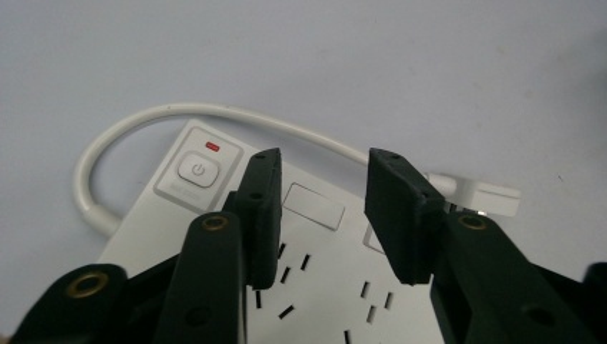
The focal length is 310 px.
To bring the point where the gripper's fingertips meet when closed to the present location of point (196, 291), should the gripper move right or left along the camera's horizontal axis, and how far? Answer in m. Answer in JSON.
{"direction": "left", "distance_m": 0.028}

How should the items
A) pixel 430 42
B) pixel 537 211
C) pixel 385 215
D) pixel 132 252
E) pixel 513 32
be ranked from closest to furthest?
pixel 385 215
pixel 132 252
pixel 537 211
pixel 430 42
pixel 513 32

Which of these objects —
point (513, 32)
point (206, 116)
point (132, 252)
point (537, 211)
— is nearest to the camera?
point (132, 252)

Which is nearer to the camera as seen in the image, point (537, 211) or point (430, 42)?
point (537, 211)

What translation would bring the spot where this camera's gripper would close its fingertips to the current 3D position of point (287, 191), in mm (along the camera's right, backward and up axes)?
(-18, -41, -2)

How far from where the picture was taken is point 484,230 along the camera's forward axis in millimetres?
71

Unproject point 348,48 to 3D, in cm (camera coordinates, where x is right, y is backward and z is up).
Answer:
(3.2, -22.2, 8.9)

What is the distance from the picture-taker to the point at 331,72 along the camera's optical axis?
213 millimetres

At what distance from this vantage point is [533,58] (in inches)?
10.14

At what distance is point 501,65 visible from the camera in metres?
0.248

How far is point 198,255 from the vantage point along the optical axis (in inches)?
2.46

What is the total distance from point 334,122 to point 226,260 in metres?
0.152

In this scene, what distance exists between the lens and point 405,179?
87mm

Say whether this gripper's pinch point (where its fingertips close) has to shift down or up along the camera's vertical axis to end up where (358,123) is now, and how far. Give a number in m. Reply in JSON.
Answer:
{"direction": "up", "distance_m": 0.039}

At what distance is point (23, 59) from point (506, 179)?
310 millimetres

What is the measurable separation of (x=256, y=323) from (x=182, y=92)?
136 millimetres

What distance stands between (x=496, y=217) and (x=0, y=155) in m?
0.288

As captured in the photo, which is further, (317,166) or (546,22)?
(546,22)

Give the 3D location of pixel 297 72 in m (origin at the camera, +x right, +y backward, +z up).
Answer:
(-0.004, -0.207, 0.067)

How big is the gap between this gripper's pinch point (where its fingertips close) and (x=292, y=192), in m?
0.044

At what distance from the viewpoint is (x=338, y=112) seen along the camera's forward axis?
203 millimetres

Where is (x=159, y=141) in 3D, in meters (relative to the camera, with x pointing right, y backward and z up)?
(-0.082, -0.176, 0.018)

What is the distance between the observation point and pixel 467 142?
21.7cm

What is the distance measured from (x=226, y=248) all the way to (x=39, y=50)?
0.197 m

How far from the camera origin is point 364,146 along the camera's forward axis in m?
0.200

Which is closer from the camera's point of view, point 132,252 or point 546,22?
point 132,252

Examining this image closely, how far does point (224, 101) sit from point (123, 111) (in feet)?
0.185
